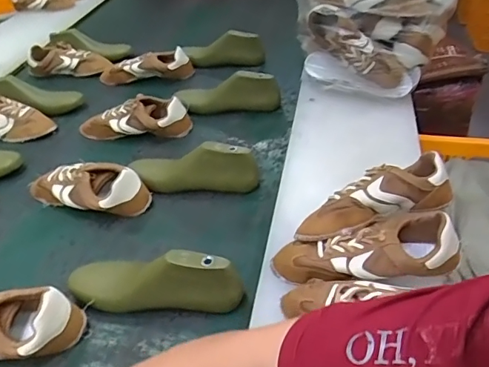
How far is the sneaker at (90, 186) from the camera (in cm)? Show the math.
Opposite edges: (31, 184), (152, 201)
Actual size across the view ~ 22.2 cm
Size in pixels = sqrt((152 - 31)**2 + (201 - 184)**2) = 122 px
Focal length ~ 470 px
Depth = focal length * actual size / size in pixels = 470 * 22.2 / 122 = 85.5 cm
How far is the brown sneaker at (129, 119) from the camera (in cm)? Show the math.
Opposite edges: (80, 125), (192, 122)
Actual size across the view ~ 24.9 cm
Size in pixels = sqrt((192 - 80)**2 + (125 - 122)**2) = 112 px
Depth = focal length * actual size / size in pixels = 470 * 24.9 / 112 = 104.5 cm
